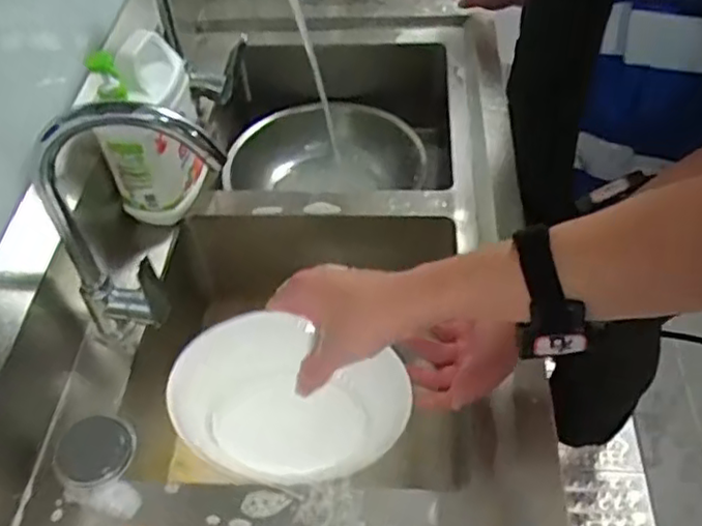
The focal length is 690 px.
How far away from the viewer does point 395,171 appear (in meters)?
1.279

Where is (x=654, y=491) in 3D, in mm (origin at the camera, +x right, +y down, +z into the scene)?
(628, 472, 1431)

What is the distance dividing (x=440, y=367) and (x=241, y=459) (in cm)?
24.9

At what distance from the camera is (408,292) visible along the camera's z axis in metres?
0.493

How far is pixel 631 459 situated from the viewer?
1.465 m

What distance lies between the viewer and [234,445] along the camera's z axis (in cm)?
57.7

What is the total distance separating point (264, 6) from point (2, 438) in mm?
935

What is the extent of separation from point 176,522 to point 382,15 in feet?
3.053

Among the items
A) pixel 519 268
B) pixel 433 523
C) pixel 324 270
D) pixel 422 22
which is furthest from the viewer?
pixel 422 22

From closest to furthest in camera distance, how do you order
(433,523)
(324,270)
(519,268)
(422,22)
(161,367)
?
(519,268), (324,270), (433,523), (161,367), (422,22)

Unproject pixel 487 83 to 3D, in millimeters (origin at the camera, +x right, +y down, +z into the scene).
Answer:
(222, -293, 1128)

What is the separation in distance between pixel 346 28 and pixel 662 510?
113.9 centimetres

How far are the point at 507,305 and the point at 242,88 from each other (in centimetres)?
93.7

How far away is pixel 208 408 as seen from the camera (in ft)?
1.841

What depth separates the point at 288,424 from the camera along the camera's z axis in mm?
566

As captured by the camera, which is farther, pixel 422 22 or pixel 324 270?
pixel 422 22

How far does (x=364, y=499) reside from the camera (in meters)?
0.689

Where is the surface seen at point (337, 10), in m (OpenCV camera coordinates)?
(-0.026, -0.465, 1.276)

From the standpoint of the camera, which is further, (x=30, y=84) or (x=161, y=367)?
(x=30, y=84)

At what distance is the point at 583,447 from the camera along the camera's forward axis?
1.466 m

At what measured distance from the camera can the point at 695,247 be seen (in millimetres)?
438

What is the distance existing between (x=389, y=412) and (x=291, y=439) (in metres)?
0.084

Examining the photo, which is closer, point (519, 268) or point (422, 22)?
point (519, 268)
